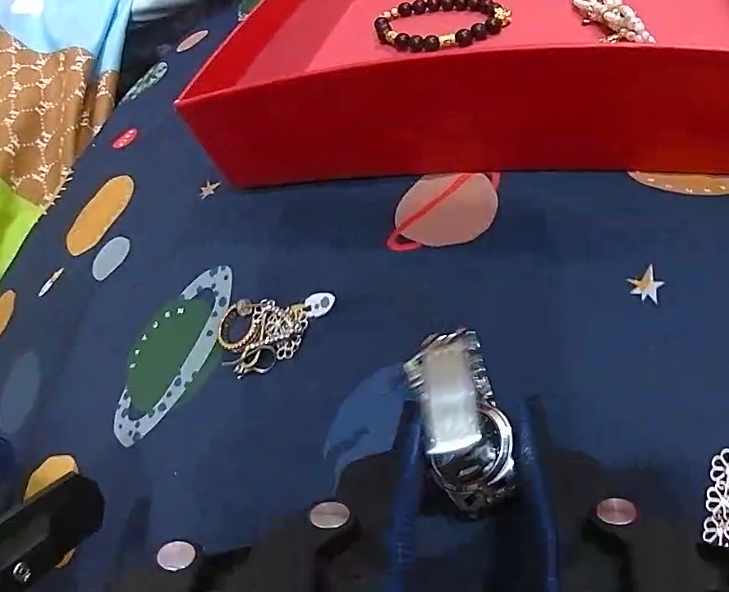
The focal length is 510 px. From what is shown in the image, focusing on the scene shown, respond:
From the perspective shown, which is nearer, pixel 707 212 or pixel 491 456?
pixel 491 456

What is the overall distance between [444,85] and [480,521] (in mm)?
118

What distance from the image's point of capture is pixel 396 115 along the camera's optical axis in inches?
6.02

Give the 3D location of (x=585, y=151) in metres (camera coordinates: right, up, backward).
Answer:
(0.068, 0.046, -0.143)

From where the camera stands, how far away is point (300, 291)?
0.170m

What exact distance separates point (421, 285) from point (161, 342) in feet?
0.336

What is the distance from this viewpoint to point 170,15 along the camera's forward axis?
40.7 centimetres

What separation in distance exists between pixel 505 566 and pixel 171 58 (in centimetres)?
40.9

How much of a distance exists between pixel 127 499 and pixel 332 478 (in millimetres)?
80

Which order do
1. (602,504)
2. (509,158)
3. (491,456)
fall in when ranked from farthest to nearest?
1. (509,158)
2. (491,456)
3. (602,504)

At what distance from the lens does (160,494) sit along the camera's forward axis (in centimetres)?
14.9

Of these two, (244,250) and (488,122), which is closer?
(488,122)

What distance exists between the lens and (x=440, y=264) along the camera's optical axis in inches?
6.08

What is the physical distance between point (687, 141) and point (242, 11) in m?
0.351

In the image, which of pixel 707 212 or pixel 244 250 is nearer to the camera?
pixel 707 212

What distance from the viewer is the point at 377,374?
143mm

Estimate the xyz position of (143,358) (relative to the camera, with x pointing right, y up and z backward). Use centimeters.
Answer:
(-8.6, -2.3, -18.3)

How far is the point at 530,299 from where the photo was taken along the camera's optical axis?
137mm

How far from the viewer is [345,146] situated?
0.172 meters

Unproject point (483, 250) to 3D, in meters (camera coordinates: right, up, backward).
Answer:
(0.036, 0.014, -0.151)

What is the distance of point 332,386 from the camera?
147 mm

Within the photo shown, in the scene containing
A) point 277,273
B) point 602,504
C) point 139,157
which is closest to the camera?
point 602,504

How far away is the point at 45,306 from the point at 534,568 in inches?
10.02
